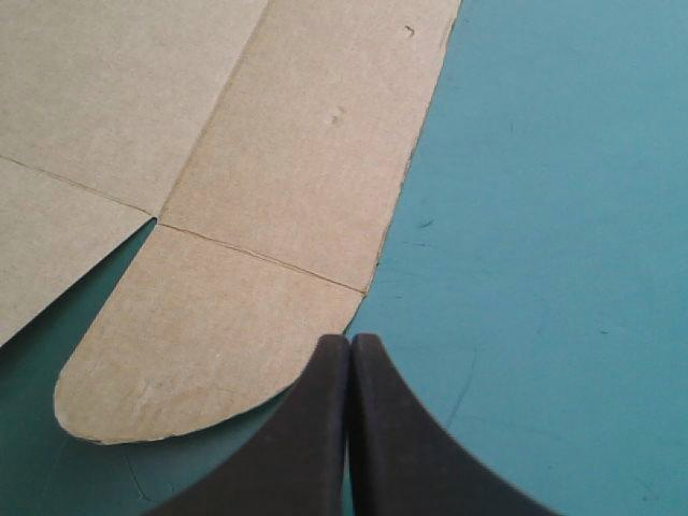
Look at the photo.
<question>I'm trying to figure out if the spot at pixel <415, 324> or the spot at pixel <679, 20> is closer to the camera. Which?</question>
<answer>spot at pixel <415, 324></answer>
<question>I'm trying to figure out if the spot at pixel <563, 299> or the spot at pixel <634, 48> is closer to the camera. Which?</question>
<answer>spot at pixel <563, 299></answer>
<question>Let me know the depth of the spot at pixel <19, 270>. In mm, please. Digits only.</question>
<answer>226</answer>
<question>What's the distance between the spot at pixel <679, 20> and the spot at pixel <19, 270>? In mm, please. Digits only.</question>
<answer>373</answer>
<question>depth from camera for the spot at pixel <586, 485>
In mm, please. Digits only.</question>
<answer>209</answer>
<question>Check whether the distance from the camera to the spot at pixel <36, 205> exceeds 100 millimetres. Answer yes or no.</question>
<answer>yes</answer>
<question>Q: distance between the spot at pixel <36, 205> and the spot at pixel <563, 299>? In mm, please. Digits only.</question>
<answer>239</answer>
